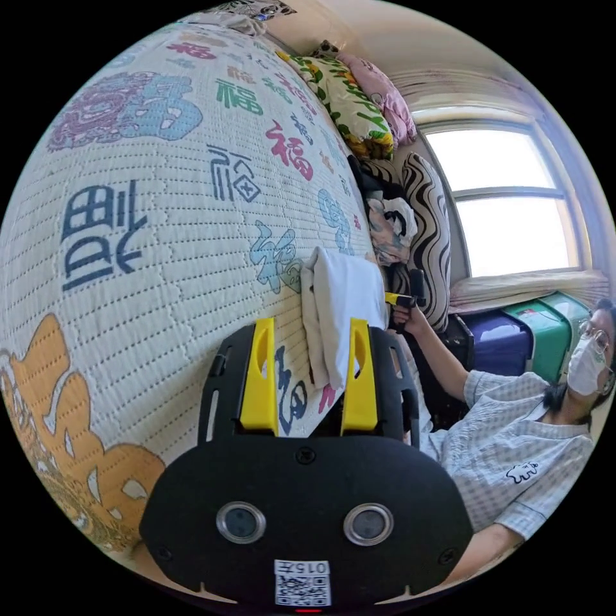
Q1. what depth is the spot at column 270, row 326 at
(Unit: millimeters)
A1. 111 mm

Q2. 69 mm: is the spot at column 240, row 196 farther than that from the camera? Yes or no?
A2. yes

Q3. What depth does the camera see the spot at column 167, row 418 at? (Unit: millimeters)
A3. 67 mm

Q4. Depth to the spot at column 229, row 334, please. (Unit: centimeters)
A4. 11.0 cm

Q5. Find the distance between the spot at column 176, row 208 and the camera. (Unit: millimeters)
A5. 78 mm

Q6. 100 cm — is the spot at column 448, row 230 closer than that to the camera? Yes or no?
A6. yes

